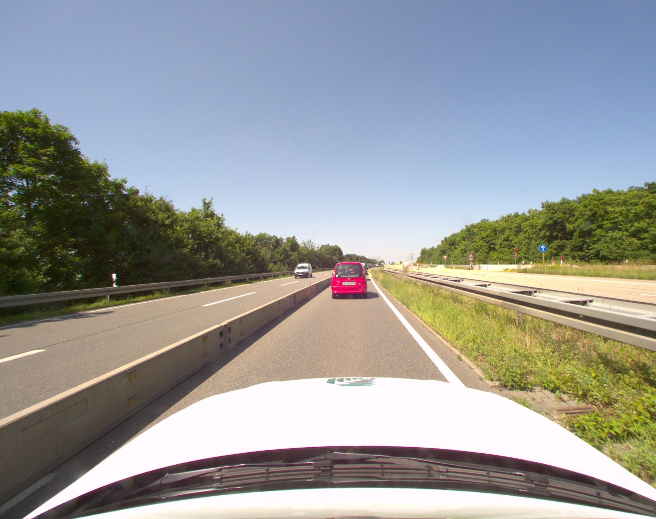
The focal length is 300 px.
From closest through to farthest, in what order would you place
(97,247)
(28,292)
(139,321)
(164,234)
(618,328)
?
(618,328) → (139,321) → (28,292) → (97,247) → (164,234)

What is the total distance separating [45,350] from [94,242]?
13.0 m

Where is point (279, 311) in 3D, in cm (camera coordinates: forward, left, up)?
(876, 139, -149)

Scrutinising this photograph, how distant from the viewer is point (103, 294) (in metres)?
12.9

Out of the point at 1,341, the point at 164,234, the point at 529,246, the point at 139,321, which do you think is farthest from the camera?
the point at 529,246

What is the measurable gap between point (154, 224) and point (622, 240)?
46153 mm

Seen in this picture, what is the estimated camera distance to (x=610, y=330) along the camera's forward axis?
9.63ft

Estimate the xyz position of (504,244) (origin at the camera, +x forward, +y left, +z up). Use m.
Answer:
(52.91, -32.59, 2.68)

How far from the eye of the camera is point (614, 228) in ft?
111

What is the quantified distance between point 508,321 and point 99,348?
25.2ft

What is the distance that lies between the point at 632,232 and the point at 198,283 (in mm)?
45086

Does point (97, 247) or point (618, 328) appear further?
point (97, 247)

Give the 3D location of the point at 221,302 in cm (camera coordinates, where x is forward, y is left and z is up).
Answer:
(1310, 452, -183)

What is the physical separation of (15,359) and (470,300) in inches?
382

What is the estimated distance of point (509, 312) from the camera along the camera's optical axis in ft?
20.4

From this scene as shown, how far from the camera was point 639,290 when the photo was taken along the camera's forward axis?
924 centimetres

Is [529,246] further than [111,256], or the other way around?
[529,246]

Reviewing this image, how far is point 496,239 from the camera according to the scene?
6385cm

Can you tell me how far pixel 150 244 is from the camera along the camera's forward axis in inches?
770

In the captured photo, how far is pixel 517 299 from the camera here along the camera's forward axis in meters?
4.84

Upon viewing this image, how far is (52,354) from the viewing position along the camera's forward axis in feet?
18.4

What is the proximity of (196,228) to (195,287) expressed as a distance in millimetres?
5400

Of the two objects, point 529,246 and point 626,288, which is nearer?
point 626,288
